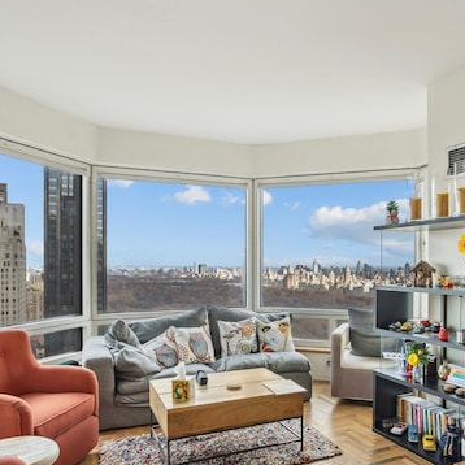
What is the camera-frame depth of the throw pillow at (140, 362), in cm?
337.9
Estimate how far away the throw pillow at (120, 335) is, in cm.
372.5
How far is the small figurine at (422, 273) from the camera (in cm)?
300.0
